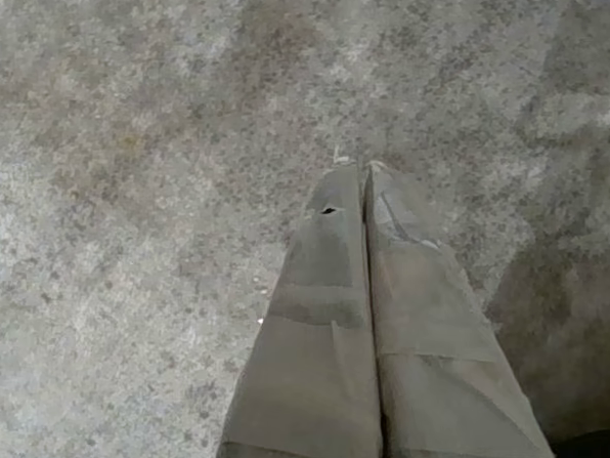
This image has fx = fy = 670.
Q1. From where this photo was taken, how far away is the surface at x=213, y=49, in metres? Tell me briefly.
A1. In camera coordinates, the surface at x=213, y=49 has a depth of 0.472 meters.

Q2. What's the z-distance of the surface at x=527, y=303 from the camera, in metres? Tell me briefly.
A2. The estimated depth of the surface at x=527, y=303 from the camera is 0.516 meters.

Q3. Estimate how far the surface at x=194, y=57 lies from the surface at x=527, y=303 in the physical scene. Use metres. Tell me briefly.
A3. The surface at x=527, y=303 and the surface at x=194, y=57 sit about 0.313 meters from each other.

